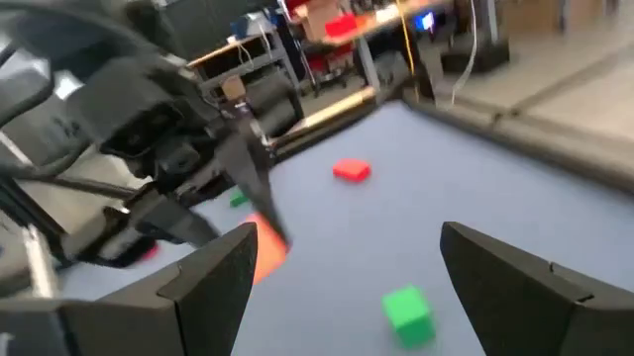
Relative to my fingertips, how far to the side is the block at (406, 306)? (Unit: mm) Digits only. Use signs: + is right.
59
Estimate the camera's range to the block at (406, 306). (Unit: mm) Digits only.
253
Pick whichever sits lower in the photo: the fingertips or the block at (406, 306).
the block at (406, 306)
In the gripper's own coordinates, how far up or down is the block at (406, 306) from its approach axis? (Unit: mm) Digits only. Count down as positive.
128
